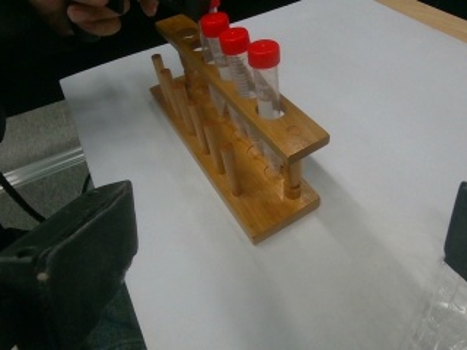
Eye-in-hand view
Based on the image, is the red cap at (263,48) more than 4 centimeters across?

No

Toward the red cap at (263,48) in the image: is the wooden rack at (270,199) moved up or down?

Up

